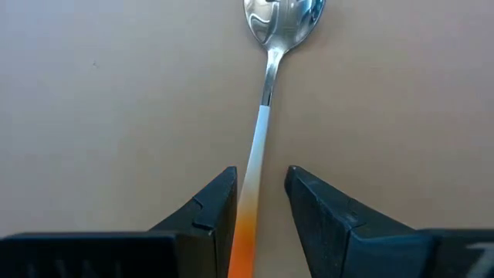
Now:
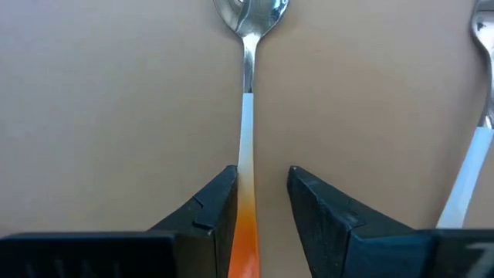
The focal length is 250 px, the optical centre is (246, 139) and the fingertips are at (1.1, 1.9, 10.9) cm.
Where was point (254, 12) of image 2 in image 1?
[282, 25]
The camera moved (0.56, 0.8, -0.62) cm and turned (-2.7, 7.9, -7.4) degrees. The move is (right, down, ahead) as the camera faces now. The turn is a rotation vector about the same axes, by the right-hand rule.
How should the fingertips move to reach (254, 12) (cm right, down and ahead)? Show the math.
In image 1: (282, 25)
Lens distortion: small
Without the rotation = (282, 25) rotated by (2.7, -7.9, 7.4) degrees = (263, 16)
Parallax in x = 263 - 254 = 9 px, too small to triangulate
Depth by eye ~ 10.8 cm
Right of the camera = (x - centre x) * depth / focal length = (254 - 246) * 10.8 / 250 = 0.3 cm
Down from the camera = (y - centre y) * depth / focal length = (12 - 139) * 10.8 / 250 = -5.5 cm
Offset = (right, down, depth) - fingertips = (0.3, -5.5, 10.8) - (1.1, 1.9, 10.9) = (-0.8, -7.4, -0.1) cm
Would the fingertips close on that exact spot? no
